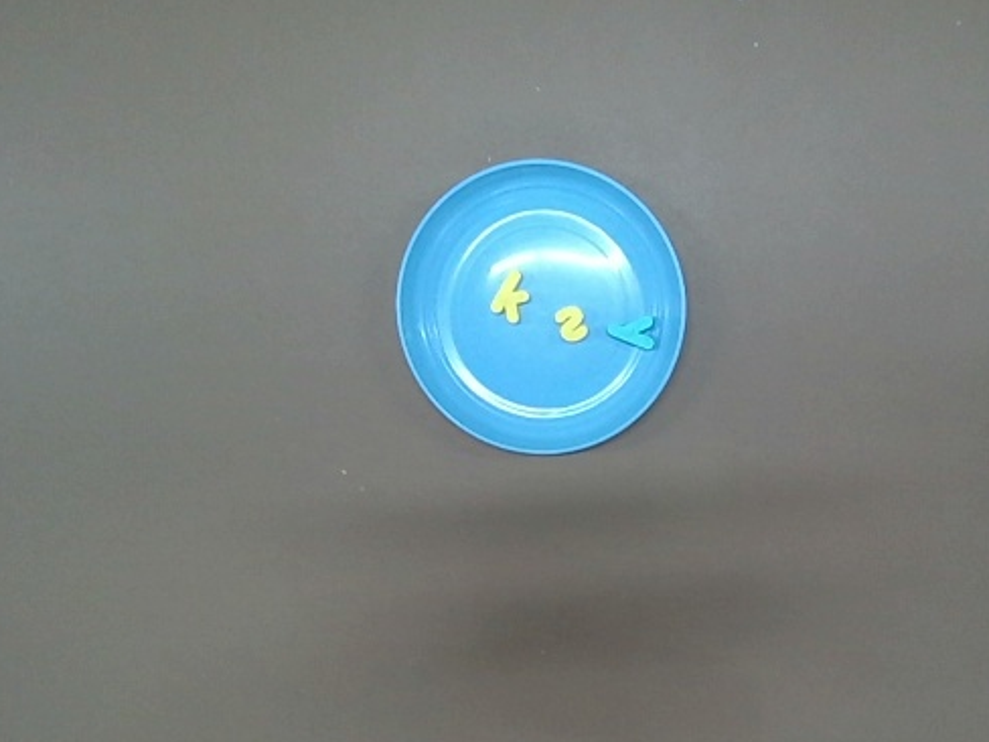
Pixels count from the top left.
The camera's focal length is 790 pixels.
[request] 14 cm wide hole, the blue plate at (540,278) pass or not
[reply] No.
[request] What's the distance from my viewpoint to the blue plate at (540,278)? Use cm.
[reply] 55.2 cm.
